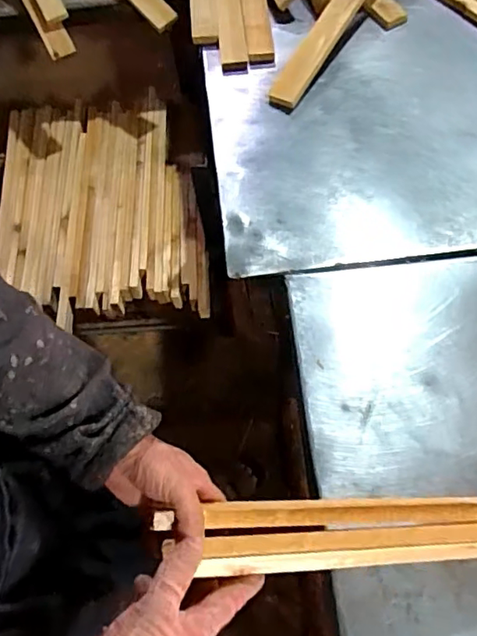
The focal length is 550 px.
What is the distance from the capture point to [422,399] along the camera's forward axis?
0.717 m

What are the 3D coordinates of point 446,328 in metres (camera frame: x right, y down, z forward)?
(0.284, 0.012, 0.751)

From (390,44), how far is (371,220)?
0.387 meters

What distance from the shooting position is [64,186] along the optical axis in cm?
114.9

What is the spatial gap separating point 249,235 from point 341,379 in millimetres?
252

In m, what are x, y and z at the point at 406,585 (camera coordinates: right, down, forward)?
(0.184, 0.290, 0.617)

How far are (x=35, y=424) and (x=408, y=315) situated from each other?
1.669 feet

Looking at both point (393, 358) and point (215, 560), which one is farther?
point (393, 358)

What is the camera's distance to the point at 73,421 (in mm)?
483

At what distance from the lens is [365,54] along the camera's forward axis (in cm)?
96.0

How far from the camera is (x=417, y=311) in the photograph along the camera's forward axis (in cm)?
76.4

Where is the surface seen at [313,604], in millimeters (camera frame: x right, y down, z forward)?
(154, 579, 1157)

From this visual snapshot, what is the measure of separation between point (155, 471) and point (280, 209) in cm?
46.9

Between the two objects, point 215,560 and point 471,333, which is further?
point 471,333

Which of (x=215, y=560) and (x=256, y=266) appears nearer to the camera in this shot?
(x=215, y=560)

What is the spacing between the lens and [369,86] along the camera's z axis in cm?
93.6

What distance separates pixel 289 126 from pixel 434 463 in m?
0.564

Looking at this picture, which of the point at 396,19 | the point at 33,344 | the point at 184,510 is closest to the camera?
the point at 33,344

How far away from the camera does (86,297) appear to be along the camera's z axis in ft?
3.346

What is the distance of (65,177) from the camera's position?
45.55 inches

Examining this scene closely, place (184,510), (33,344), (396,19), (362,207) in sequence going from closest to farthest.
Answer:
(33,344), (184,510), (362,207), (396,19)

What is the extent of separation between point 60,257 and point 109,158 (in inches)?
10.13

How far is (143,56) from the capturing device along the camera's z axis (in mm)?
1901
